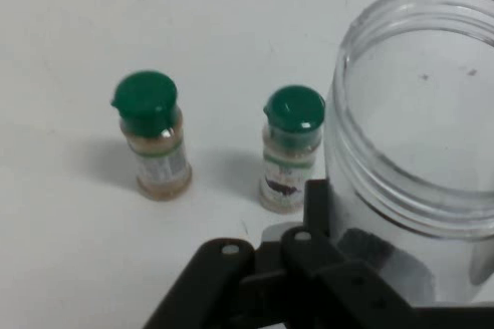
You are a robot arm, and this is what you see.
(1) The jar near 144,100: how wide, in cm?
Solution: 3.4 cm.
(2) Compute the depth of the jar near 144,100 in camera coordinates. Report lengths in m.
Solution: 0.358 m.
